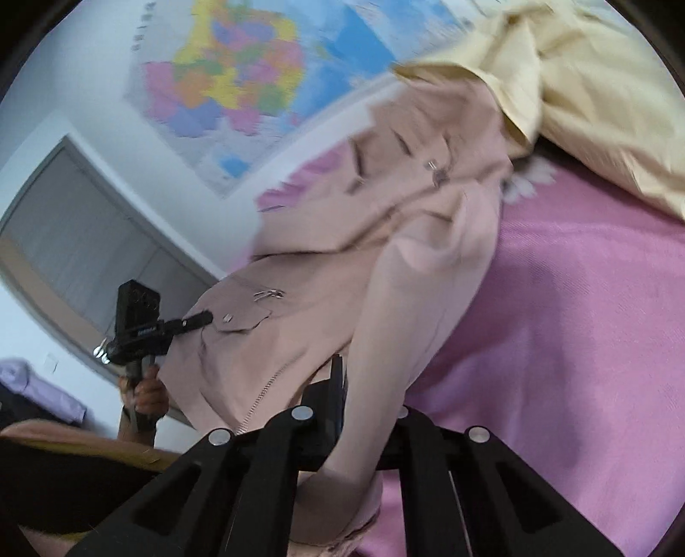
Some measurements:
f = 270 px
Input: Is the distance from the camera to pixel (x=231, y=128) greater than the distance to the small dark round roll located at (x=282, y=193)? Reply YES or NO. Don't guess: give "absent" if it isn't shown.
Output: absent
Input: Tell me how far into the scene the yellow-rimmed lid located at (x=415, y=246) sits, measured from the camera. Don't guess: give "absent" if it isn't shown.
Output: absent
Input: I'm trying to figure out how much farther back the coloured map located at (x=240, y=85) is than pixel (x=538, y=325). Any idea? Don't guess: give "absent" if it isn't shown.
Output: 0.343 m
